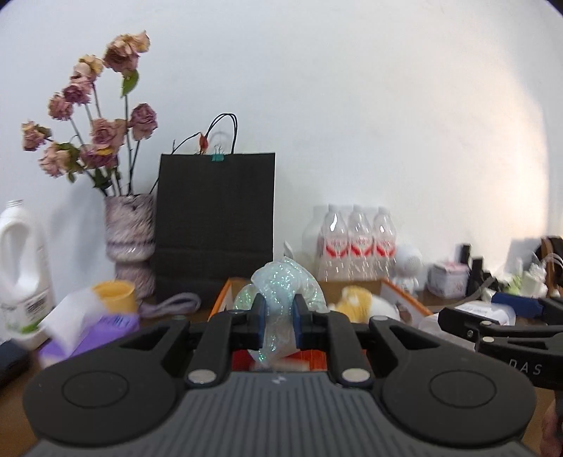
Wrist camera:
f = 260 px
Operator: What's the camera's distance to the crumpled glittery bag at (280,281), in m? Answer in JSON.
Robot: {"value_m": 0.154}
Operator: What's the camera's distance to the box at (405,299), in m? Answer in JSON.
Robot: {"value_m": 0.436}
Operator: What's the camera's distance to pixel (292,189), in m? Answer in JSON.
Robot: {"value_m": 0.631}
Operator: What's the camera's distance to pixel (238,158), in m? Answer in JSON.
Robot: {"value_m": 0.518}
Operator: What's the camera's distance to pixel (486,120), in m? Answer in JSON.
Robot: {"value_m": 0.618}
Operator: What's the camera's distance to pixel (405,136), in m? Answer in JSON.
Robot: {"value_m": 0.620}
